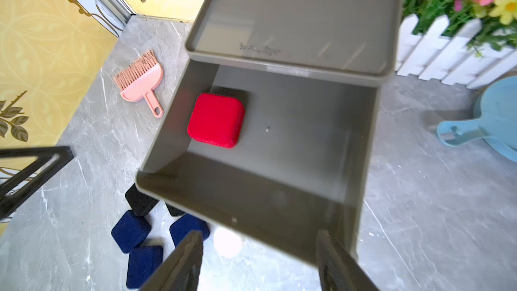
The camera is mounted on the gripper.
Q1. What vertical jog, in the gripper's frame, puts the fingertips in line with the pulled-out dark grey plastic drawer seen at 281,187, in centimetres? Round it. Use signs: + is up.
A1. -6

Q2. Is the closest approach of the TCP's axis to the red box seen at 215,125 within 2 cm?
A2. No

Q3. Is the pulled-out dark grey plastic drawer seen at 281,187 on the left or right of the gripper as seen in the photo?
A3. right

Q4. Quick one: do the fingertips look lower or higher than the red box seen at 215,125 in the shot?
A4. Lower

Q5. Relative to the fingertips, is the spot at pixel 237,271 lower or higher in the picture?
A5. Lower

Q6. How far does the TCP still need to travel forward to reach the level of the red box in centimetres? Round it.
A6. 13

